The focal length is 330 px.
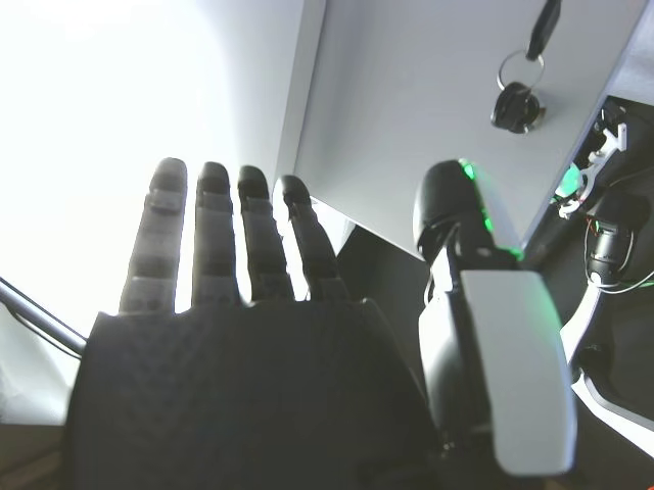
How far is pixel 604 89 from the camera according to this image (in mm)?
166

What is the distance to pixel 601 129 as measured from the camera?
427 mm

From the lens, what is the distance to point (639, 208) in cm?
45.7

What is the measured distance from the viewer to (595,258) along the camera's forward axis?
20.04 inches
